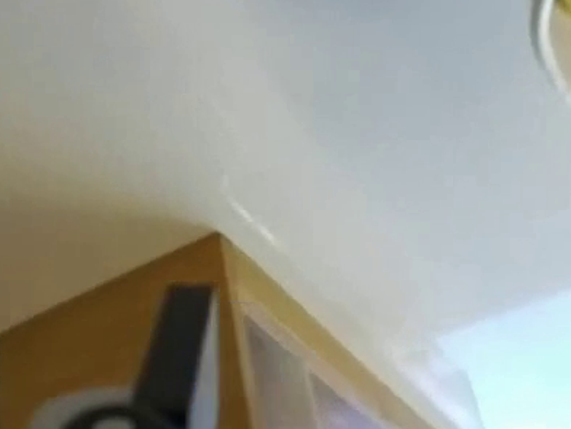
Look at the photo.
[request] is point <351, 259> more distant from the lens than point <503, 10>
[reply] yes
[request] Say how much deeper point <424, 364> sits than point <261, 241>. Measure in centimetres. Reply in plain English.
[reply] Roughly 9.4cm.
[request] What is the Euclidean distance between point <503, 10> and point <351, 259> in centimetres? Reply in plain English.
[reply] Somewhere around 13.2cm.
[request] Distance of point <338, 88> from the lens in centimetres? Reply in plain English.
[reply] Somewhere near 35.7cm.
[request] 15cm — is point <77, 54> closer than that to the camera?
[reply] no
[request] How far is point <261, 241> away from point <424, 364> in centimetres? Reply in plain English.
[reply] 13.6cm or so.
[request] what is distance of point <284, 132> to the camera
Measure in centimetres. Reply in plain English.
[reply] About 36.9cm.
